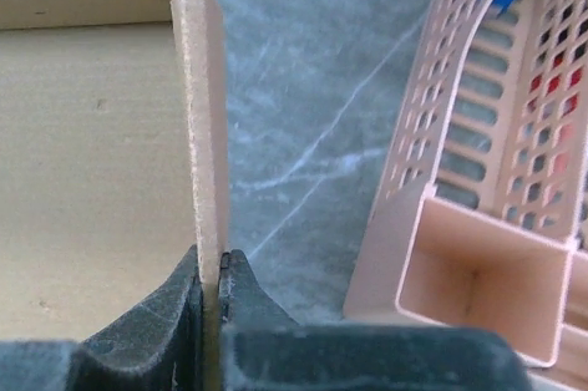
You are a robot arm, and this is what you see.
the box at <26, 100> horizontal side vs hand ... Left.
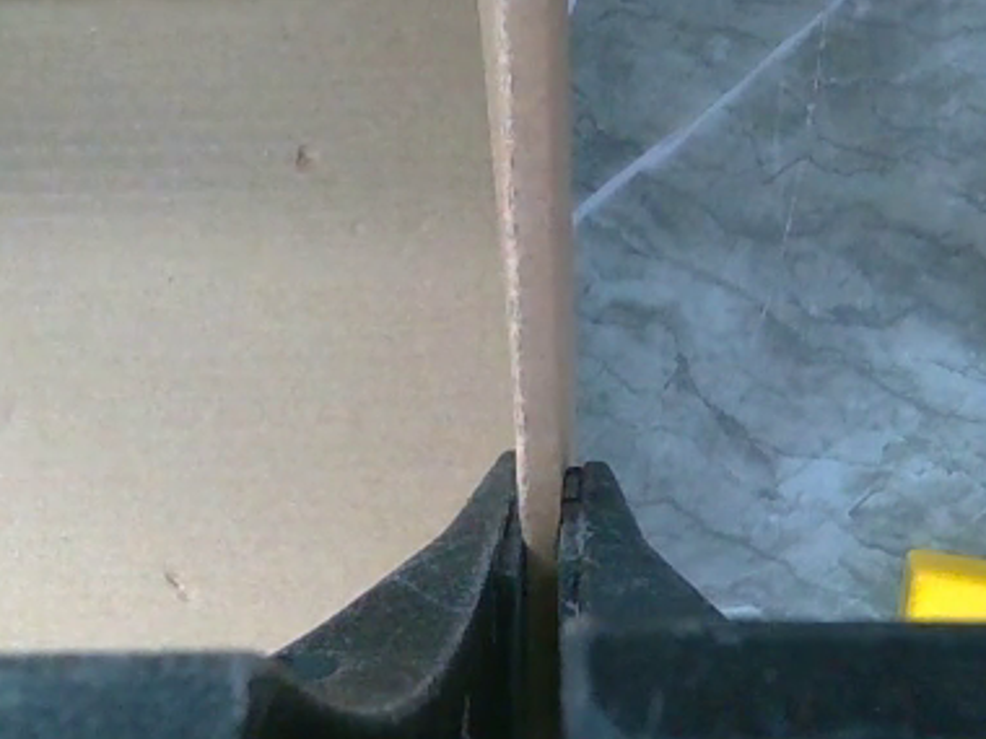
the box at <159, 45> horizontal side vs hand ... Left.
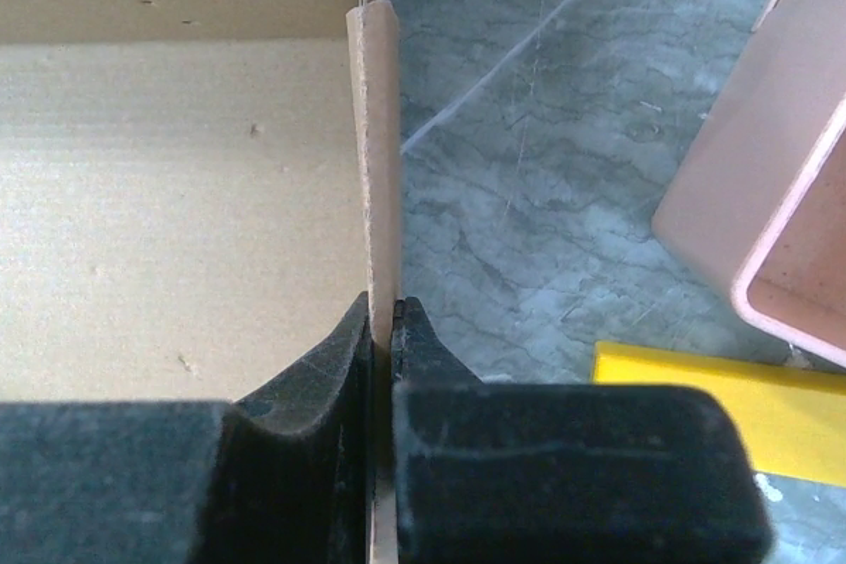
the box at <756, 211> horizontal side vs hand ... Right.
